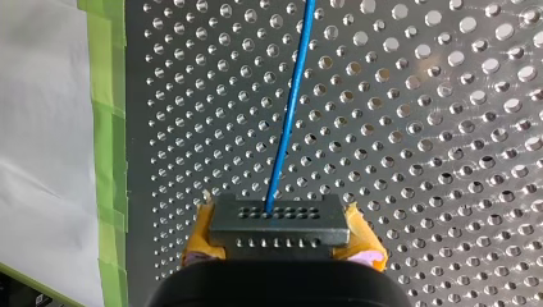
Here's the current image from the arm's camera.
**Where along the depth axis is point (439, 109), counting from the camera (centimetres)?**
25.4

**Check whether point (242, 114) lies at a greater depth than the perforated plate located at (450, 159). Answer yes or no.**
yes

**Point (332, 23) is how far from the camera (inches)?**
10.1

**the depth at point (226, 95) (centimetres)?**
31.3

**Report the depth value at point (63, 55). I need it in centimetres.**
36.7

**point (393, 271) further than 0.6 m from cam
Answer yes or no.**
no

